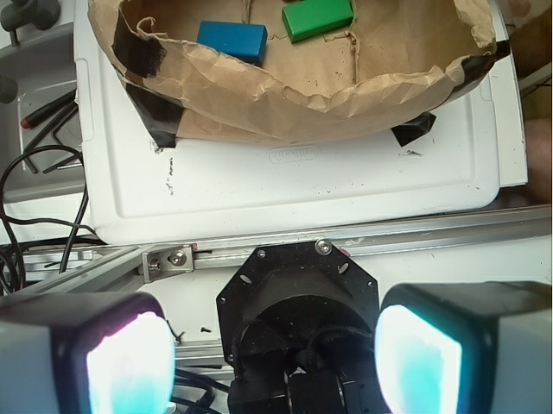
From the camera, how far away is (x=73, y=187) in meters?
0.302

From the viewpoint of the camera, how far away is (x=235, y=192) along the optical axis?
11.27 inches

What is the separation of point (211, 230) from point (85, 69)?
22.4 centimetres

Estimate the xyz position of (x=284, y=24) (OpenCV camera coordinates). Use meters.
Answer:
(0.023, -0.193, 0.286)

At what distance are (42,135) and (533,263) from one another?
0.558m

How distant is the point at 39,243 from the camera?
0.984 ft

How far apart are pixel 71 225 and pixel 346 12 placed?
1.183 ft

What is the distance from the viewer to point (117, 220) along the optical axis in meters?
0.288

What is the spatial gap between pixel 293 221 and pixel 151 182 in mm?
149

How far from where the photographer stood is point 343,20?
275mm

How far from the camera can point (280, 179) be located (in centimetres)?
28.5

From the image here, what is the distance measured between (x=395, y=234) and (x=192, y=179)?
8.27 inches

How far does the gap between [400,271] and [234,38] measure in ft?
0.933

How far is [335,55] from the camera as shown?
28.5cm

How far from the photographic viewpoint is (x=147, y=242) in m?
0.287

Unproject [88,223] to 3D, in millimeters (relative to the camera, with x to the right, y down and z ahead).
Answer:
(-186, 13, 296)

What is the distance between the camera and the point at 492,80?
28.1 centimetres

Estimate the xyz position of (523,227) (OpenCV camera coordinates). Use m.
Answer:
(0.271, 0.017, 0.273)
